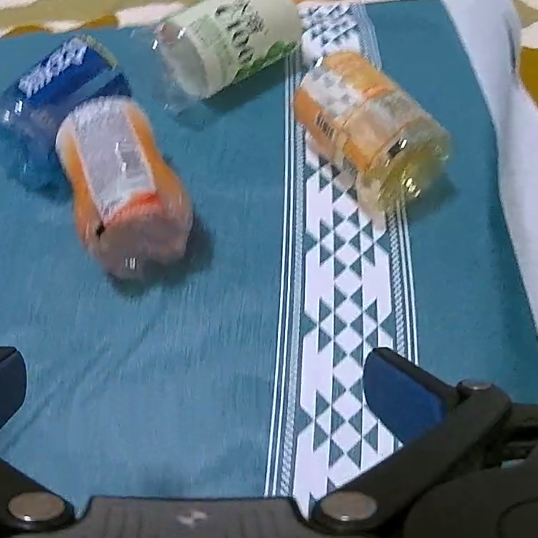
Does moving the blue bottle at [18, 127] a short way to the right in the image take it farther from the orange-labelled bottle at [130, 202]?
No
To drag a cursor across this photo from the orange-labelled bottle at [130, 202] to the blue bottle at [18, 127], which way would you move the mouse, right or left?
Left
